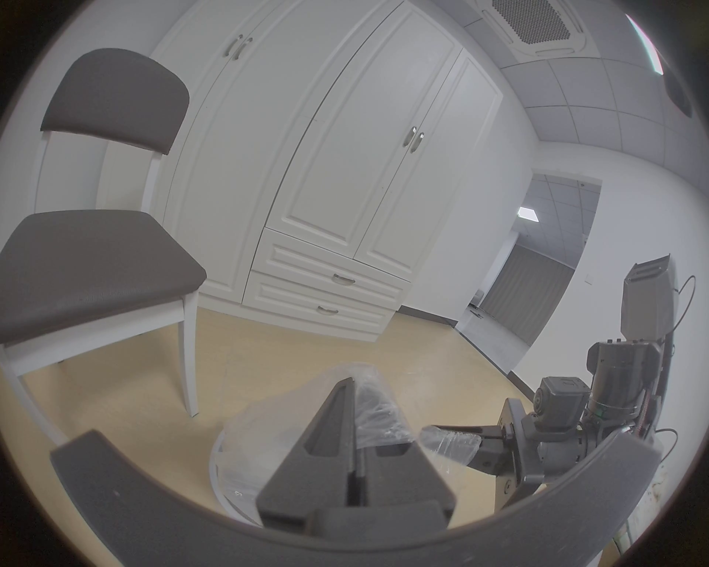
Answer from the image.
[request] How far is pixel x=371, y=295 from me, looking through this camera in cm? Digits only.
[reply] 97.0
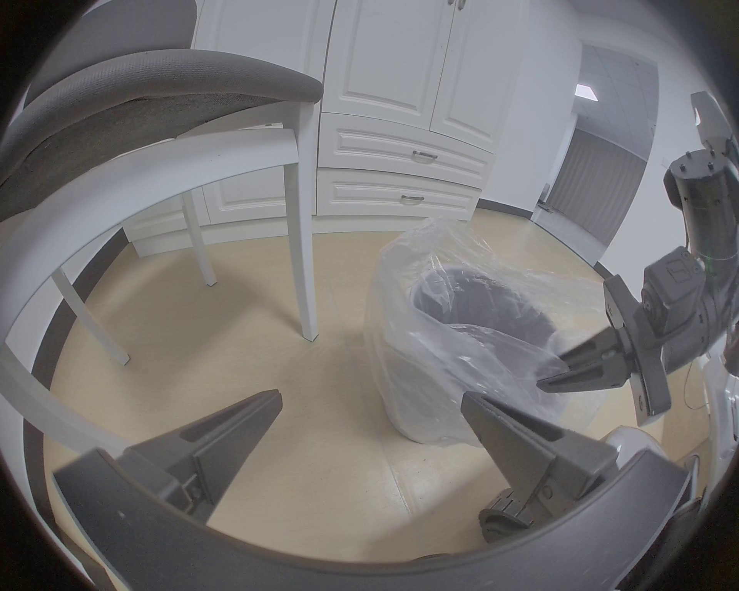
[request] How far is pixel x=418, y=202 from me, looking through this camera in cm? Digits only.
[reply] 81.1
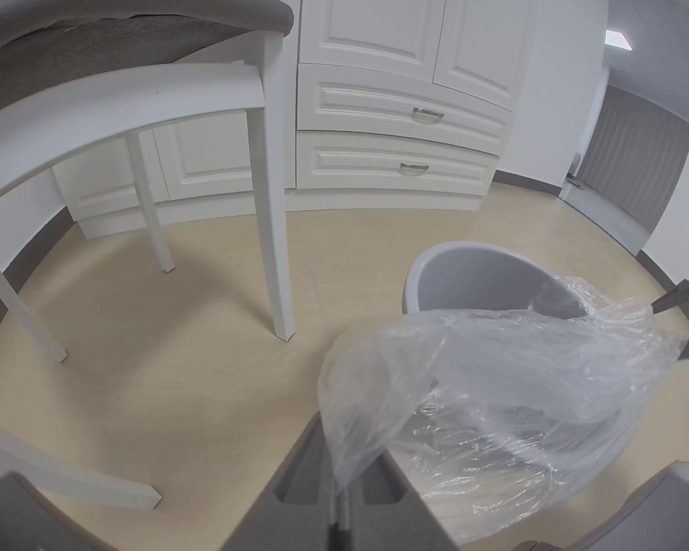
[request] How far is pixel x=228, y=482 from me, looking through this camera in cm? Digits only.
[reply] 21.6
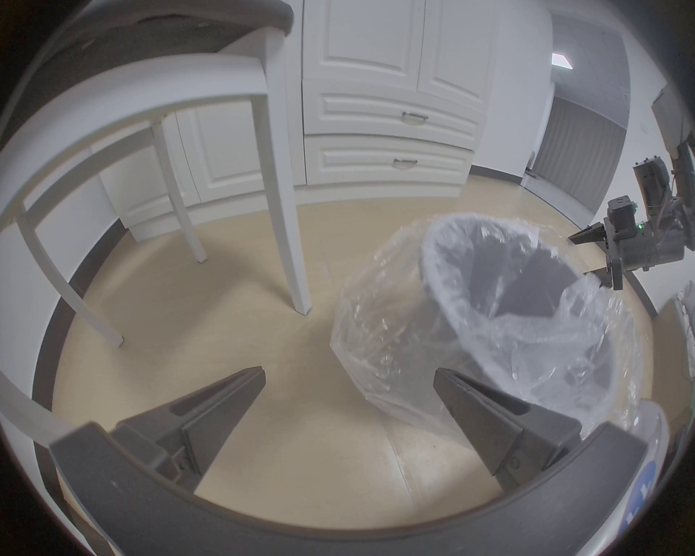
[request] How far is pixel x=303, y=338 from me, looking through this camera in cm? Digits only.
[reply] 32.9
